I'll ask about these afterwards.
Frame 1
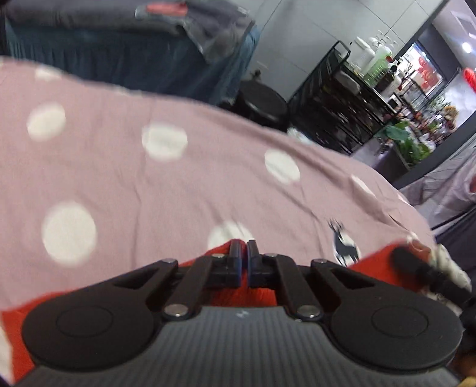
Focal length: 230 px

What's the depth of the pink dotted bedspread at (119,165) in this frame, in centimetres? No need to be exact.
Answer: Roughly 26 centimeters.
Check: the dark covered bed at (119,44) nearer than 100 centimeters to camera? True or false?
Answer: true
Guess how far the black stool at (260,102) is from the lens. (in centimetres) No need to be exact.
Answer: I'd estimate 98 centimeters.
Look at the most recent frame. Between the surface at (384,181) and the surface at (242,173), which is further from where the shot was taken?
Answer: I think the surface at (384,181).
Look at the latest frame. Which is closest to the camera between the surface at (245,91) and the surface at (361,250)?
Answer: Looks like the surface at (361,250).
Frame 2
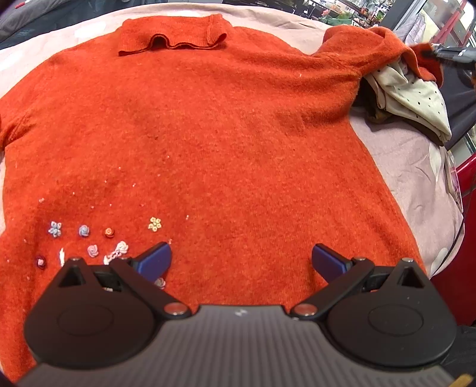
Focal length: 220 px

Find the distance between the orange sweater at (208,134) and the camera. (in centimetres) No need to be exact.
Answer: Approximately 20 centimeters.
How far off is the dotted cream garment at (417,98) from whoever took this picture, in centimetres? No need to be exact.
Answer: Estimated at 24 centimeters.
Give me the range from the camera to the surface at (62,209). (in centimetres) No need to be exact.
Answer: It's about 13 centimeters away.
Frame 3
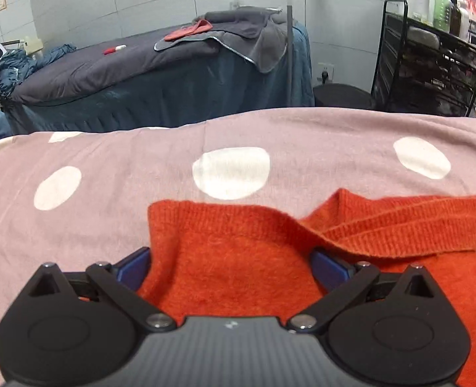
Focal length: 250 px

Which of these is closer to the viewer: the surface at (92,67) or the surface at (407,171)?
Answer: The surface at (407,171).
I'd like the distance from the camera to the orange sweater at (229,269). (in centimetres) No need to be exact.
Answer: Looks like 13 centimeters.
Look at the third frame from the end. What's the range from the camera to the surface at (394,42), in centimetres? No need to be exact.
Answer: Depth: 80 centimeters.
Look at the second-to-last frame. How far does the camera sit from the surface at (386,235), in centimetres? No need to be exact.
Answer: Approximately 19 centimeters.
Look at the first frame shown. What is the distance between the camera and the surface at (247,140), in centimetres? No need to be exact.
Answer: Approximately 38 centimeters.
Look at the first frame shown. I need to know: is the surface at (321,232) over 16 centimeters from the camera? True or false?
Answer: true
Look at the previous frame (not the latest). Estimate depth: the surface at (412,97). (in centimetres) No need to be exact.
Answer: Approximately 24 centimeters.
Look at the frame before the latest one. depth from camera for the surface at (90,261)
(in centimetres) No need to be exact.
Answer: Maybe 13 centimeters.
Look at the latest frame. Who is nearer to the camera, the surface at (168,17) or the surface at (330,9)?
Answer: The surface at (330,9) is nearer.
